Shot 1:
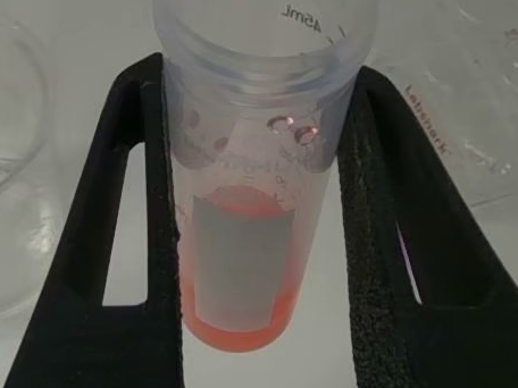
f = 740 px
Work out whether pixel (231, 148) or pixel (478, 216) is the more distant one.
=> pixel (478, 216)
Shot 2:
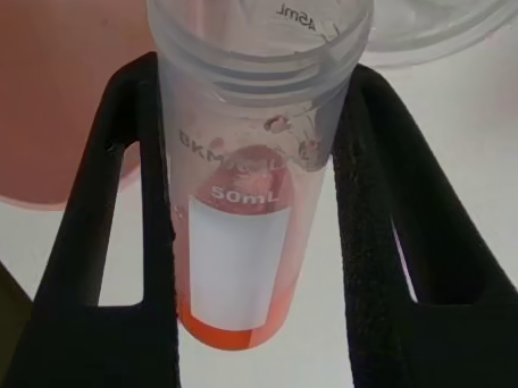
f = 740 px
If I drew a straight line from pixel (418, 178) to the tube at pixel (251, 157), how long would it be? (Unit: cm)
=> 2.7 cm
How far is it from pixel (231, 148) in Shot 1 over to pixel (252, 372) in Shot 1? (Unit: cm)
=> 20.5 cm
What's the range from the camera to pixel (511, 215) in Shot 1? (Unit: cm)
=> 34.8 cm
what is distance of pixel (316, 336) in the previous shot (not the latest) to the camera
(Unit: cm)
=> 31.2 cm
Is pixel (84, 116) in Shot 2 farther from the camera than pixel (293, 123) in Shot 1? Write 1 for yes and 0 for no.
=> 1
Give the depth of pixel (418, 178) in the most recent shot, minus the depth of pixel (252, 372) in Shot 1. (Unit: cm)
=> -20.3 cm
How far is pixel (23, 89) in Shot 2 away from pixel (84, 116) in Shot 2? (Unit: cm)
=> 3.0 cm
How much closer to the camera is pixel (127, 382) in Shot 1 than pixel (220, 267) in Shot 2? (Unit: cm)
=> 7.0 cm
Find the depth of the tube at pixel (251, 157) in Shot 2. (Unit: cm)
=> 11.5 cm
